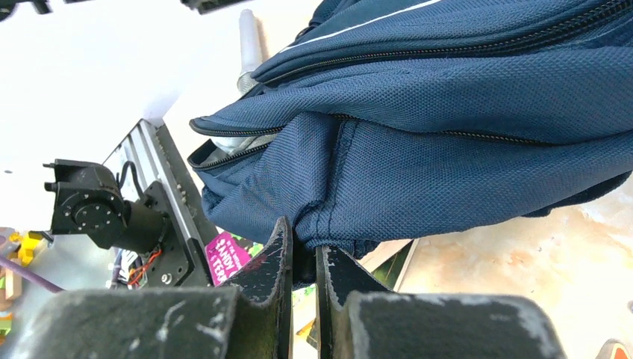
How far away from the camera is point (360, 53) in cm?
12.8

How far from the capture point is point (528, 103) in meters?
0.107

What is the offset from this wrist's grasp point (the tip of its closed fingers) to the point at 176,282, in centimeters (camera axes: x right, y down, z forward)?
(-17.1, 10.5, 25.2)

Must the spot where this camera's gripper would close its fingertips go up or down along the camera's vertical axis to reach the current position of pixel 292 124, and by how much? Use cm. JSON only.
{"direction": "up", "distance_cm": 4.3}

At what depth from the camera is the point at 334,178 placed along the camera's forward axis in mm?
118

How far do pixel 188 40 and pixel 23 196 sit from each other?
42.1 cm

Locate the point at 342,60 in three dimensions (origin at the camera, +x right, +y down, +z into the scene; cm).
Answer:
(1.1, -4.9, 13.2)

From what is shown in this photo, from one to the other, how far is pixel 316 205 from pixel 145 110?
0.665 m

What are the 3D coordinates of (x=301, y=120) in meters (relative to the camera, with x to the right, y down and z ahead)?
(-0.006, -0.024, 0.127)

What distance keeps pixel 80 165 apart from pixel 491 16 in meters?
0.439

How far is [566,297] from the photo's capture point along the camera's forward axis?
21.3 centimetres

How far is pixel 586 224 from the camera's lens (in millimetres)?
223

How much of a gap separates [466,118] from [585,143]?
0.145 ft

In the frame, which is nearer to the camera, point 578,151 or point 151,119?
point 578,151

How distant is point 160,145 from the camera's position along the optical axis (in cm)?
60.6

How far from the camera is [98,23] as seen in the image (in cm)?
53.8

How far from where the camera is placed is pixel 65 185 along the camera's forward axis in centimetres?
34.0

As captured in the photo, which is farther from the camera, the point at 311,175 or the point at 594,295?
the point at 594,295

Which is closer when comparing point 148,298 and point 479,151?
point 148,298

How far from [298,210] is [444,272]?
0.189 m

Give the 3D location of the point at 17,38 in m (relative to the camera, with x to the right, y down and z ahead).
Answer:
(-0.465, -0.222, 0.497)

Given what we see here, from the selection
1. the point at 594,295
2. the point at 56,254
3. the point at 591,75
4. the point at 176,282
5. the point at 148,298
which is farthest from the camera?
the point at 56,254

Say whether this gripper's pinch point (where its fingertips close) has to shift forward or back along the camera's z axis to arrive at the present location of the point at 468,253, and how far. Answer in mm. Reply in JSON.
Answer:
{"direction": "forward", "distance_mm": 105}

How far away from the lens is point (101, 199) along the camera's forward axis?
36.1 centimetres

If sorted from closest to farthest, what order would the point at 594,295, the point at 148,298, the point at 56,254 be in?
the point at 148,298 < the point at 594,295 < the point at 56,254

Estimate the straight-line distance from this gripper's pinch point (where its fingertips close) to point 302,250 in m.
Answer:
0.045

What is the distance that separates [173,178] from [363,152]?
49.0 cm
